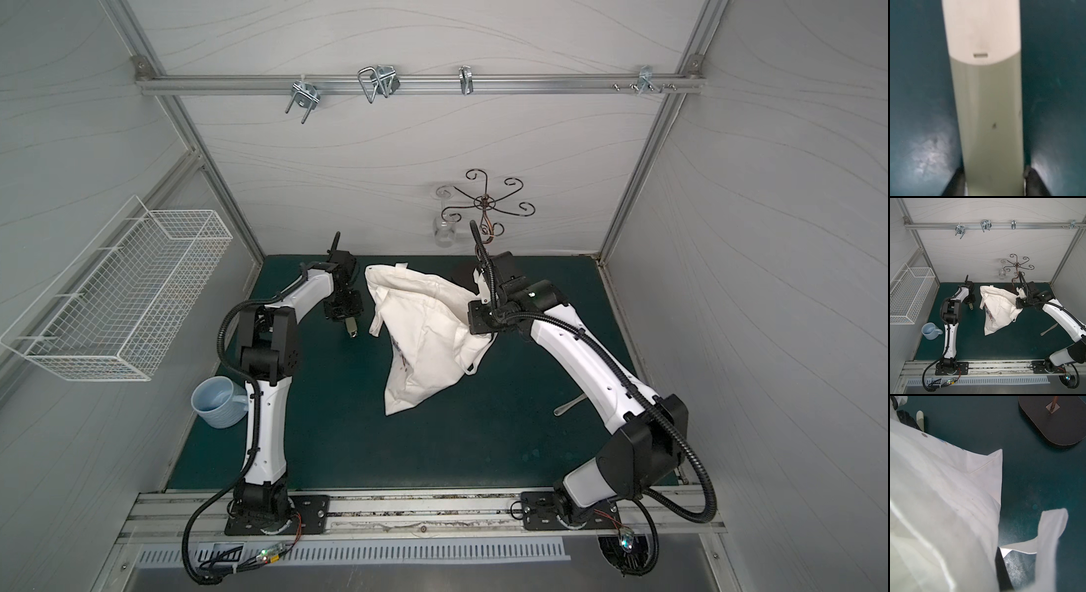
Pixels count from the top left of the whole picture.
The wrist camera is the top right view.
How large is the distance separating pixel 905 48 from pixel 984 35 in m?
0.04

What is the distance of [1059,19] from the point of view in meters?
0.07

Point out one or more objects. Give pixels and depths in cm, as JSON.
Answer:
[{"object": "art knife", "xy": [983, 61], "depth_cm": 7.0}]

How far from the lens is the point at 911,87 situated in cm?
8.3

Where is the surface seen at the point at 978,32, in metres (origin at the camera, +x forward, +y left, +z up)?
(0.067, 0.003, 0.024)

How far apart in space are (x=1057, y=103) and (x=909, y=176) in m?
0.08

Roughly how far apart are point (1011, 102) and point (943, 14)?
0.147 ft

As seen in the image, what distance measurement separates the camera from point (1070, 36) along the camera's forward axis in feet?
0.24

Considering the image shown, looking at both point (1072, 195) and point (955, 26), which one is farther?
point (1072, 195)

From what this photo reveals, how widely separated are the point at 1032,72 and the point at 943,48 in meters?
0.04

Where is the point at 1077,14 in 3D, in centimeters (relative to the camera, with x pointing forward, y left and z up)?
(7.0, -3.7, 3.3)

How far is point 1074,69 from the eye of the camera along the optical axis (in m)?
0.08

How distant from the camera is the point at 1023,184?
93mm

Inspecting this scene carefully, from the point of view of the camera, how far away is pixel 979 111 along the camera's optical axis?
76 millimetres

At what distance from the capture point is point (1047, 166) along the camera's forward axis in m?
0.10

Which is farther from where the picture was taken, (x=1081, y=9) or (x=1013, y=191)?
(x=1013, y=191)

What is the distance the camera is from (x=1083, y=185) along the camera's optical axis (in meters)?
0.10
